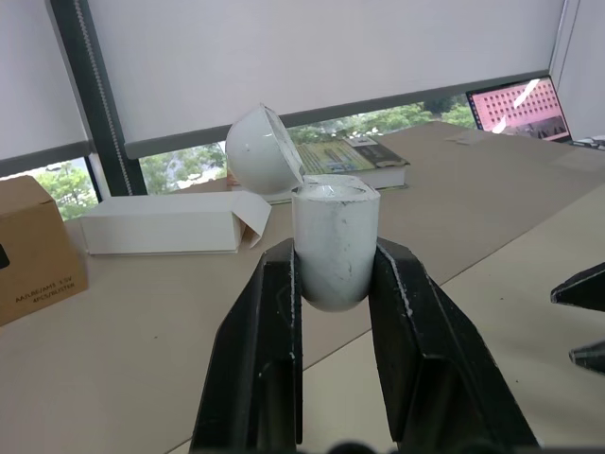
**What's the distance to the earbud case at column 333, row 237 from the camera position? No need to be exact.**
8 centimetres

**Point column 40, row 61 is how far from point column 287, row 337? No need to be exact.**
71 centimetres

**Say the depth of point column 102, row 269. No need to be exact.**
41 centimetres

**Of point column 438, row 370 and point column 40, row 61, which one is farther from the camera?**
Point column 40, row 61

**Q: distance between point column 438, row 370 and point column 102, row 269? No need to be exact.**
43 centimetres

